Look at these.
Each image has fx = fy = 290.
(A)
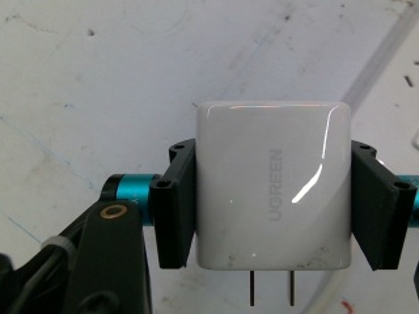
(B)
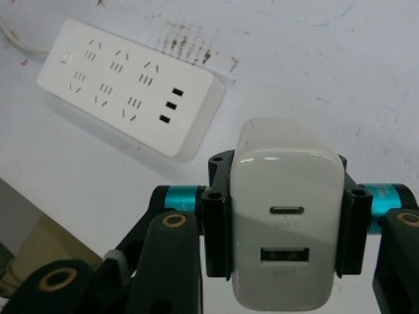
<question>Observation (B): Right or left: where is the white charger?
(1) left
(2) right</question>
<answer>(2) right</answer>
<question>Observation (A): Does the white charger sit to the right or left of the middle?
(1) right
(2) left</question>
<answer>(1) right</answer>
